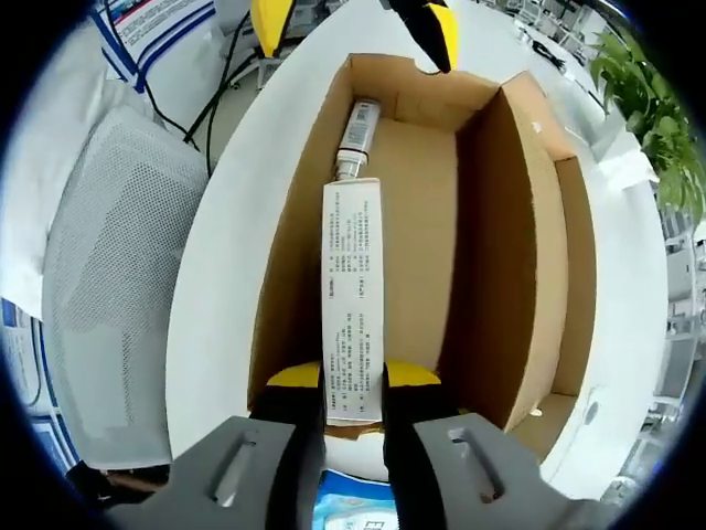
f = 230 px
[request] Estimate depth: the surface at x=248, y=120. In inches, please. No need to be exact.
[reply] 10
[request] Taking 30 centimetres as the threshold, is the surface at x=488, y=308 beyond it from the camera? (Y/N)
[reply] N
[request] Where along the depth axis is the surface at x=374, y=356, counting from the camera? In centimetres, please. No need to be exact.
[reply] 10
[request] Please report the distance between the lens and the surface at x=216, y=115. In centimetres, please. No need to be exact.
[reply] 122
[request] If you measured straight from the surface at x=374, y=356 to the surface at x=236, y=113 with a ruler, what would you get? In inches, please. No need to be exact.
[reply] 69
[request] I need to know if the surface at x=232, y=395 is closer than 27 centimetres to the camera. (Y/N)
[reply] Y
